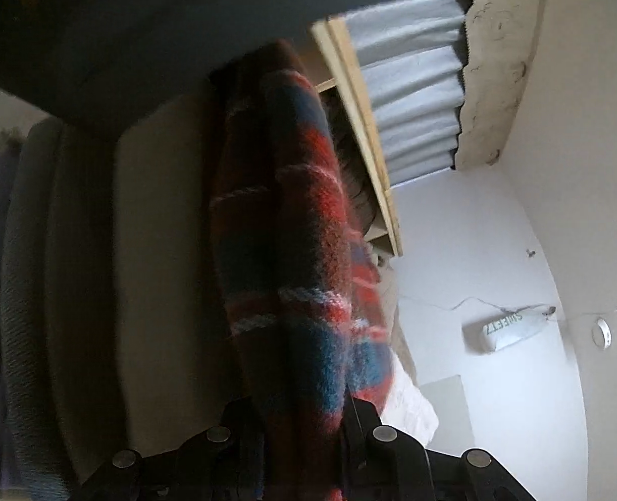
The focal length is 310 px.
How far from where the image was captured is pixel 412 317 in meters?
1.245

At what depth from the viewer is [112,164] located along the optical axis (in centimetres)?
11.5

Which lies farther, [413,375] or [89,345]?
[413,375]

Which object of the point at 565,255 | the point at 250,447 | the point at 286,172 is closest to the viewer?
the point at 250,447

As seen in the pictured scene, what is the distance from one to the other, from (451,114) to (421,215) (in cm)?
51.0

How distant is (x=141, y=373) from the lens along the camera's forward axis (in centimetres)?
9.8

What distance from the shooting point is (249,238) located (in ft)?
0.284

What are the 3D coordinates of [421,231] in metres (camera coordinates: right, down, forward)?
(0.502, -0.092, 1.324)

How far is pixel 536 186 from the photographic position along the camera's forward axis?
1.007m

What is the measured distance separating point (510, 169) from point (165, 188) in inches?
59.37

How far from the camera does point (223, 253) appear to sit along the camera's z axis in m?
0.087

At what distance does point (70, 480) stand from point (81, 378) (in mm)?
49

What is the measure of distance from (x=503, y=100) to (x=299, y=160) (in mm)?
1174

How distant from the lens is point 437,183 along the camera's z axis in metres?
1.352

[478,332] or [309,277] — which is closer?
[309,277]

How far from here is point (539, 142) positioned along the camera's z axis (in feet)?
2.855

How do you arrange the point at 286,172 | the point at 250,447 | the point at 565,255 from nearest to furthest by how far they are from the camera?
the point at 250,447
the point at 286,172
the point at 565,255

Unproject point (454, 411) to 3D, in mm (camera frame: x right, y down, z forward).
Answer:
(622, 655, 1075)

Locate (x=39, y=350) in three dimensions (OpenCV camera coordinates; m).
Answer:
(-0.110, 0.036, 0.086)

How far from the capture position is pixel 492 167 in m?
1.277

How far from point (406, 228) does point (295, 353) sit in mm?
1357

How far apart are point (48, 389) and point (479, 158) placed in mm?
1525

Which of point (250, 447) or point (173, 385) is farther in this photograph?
point (173, 385)
